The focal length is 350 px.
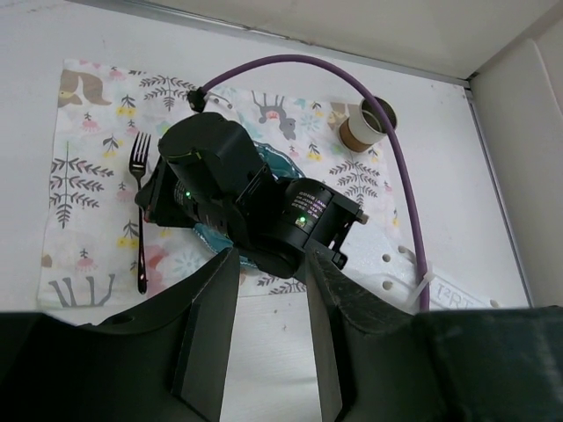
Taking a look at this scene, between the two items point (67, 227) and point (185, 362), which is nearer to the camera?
point (185, 362)

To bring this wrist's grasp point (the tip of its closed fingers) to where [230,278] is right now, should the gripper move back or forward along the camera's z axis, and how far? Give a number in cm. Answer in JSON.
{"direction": "back", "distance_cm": 2.0}

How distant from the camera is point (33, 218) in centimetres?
41.7

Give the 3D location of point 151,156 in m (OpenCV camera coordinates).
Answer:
(-0.191, -0.087, 0.496)

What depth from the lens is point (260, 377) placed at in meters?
0.47

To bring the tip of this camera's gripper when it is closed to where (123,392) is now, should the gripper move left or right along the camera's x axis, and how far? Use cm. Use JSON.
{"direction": "left", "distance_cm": 1.9}

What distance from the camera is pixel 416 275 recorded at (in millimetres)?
278

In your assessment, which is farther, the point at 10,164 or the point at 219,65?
the point at 219,65

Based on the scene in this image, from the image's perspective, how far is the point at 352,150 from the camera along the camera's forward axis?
2.124ft

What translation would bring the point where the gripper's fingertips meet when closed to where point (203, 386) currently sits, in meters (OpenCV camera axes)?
(-0.015, 0.027, -0.062)

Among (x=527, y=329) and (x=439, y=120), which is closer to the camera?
(x=527, y=329)

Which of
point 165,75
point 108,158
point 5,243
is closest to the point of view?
point 5,243

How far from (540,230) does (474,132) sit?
26.7 centimetres

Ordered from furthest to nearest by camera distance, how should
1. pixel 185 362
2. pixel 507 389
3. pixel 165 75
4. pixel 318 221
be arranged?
pixel 165 75
pixel 318 221
pixel 185 362
pixel 507 389

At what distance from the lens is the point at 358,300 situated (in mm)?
87

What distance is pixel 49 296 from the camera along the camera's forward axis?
0.40 metres

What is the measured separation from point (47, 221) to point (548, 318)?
19.77 inches

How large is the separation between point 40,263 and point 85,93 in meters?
0.24

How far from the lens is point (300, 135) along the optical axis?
0.61 metres

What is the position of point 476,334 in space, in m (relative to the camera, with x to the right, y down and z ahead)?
(0.018, 0.011, 0.032)

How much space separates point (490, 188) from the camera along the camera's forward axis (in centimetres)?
78.2

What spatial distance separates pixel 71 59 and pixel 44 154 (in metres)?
0.16

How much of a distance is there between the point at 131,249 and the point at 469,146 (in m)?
0.75

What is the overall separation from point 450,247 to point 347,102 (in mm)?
353

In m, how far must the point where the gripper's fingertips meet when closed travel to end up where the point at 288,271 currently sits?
0.13

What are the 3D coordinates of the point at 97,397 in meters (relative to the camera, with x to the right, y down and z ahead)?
(-0.025, 0.024, 0.045)

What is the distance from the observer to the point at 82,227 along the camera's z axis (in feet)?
1.43
